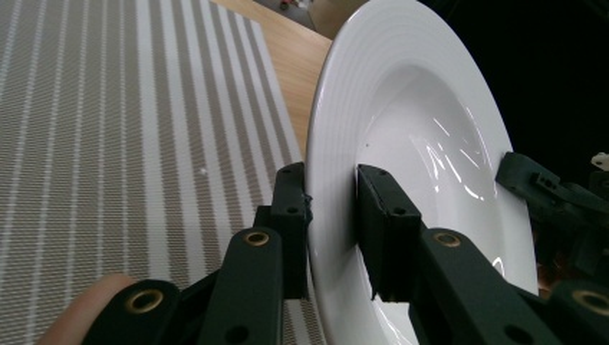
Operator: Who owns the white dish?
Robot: Can't tell from the photo.
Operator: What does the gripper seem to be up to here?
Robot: It seems to be gripping a white dish by its rim, perhaps to pick it up or set it down.
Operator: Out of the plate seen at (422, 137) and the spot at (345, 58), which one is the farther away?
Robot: the plate seen at (422, 137)
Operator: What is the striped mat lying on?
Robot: The striped mat is lying on a light wooden surface.
